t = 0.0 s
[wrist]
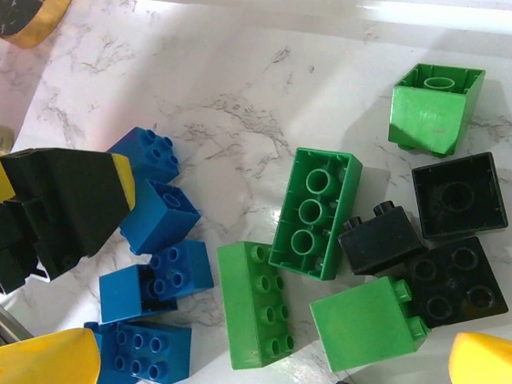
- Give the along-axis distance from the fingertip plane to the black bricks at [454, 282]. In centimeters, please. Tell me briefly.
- I'd say 5.2 cm.
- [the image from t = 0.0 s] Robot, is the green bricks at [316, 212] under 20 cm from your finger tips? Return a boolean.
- true
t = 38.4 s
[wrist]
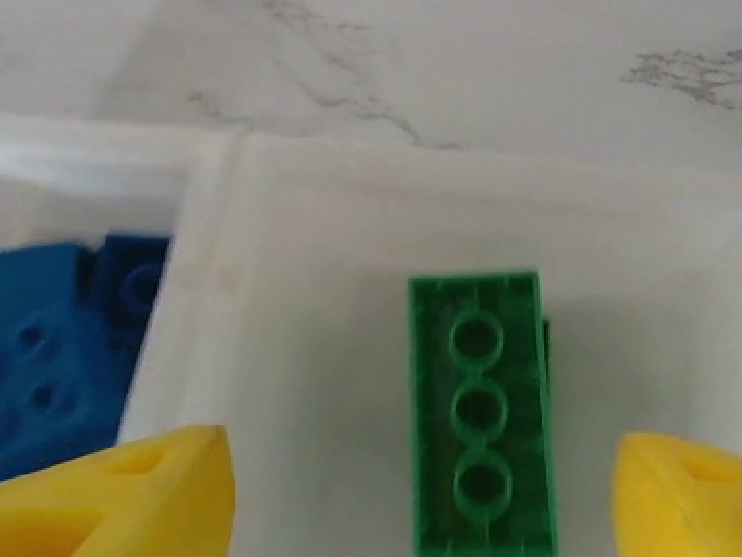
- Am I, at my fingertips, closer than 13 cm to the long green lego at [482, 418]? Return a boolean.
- true
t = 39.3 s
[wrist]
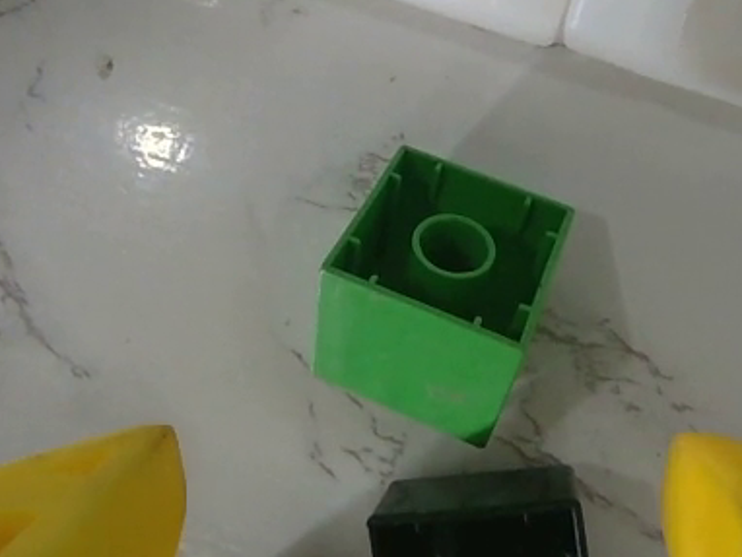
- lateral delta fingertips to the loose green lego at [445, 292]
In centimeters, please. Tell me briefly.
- Around 0.3 cm right.
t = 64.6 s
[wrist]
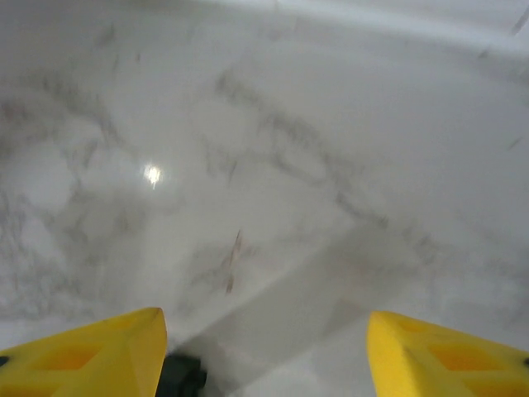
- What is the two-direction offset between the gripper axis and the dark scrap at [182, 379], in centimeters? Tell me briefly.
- Slide 4.1 cm left and 7.2 cm down.
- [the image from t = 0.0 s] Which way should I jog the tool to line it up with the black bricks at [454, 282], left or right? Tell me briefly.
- Right for the black bricks at [454, 282].
